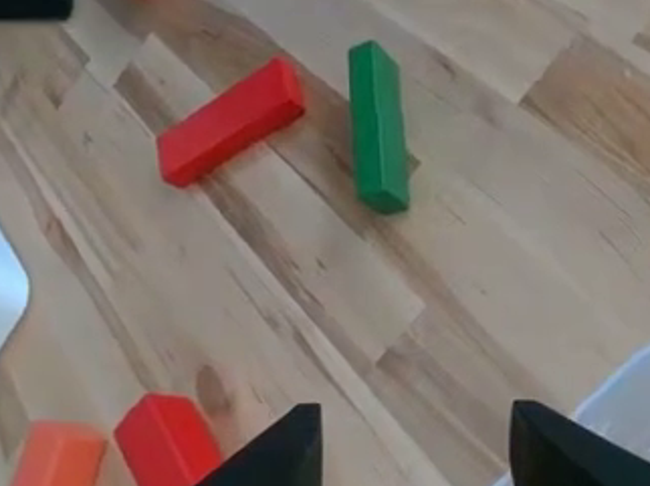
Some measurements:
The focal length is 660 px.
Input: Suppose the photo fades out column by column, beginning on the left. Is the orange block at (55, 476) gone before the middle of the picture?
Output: yes
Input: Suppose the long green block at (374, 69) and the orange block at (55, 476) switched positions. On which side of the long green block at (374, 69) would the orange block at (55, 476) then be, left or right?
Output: right
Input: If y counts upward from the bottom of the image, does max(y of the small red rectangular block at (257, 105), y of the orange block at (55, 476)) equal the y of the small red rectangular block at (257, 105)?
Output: yes
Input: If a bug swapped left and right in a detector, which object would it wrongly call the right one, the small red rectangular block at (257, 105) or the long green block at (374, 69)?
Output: the small red rectangular block
